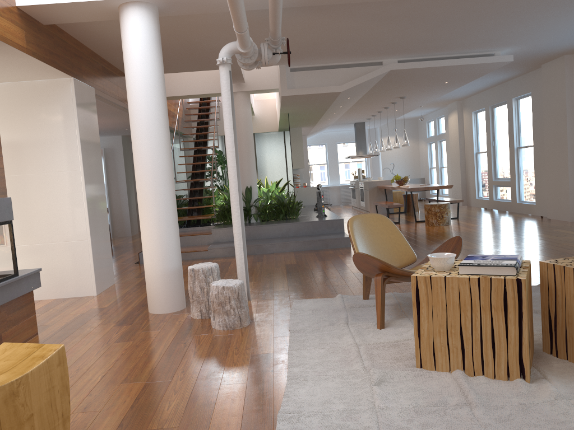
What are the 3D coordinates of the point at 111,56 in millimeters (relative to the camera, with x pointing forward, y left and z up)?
(5998, 2121, 1918)

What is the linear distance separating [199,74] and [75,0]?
428cm

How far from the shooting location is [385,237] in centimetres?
405

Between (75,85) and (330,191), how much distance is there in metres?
12.7

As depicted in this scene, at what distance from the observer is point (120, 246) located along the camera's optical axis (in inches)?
380

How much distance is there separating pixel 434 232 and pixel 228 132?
4979mm

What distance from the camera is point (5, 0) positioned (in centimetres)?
384

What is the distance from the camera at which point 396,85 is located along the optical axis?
28.1 ft

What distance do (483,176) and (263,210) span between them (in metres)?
6.22

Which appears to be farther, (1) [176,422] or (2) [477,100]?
(2) [477,100]

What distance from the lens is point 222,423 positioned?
225 centimetres

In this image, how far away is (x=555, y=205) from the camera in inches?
339

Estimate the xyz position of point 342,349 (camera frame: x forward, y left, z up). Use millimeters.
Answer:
(3056, -343, -825)

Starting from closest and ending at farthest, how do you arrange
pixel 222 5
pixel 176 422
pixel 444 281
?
pixel 176 422 < pixel 444 281 < pixel 222 5

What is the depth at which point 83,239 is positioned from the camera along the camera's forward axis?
5.21 metres

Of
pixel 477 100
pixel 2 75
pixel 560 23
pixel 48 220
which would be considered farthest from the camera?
pixel 477 100

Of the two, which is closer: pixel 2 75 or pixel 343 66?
pixel 2 75

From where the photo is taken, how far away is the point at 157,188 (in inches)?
166

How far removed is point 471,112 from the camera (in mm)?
12200

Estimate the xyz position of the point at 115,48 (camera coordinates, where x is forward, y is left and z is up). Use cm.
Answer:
(570, 197, 191)

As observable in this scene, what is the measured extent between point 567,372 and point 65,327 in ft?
11.8

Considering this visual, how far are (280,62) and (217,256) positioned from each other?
291 centimetres
